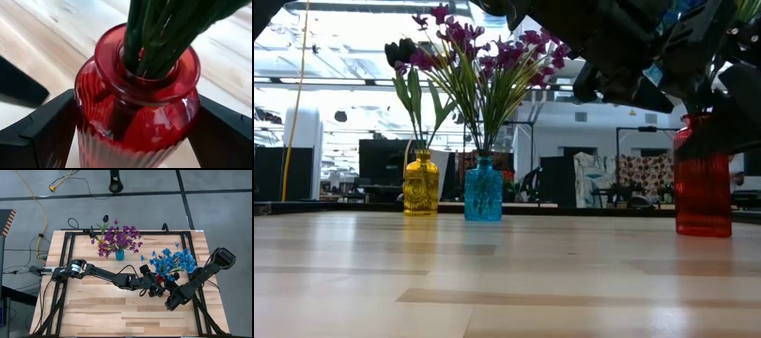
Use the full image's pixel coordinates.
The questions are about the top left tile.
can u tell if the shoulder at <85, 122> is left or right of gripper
Left.

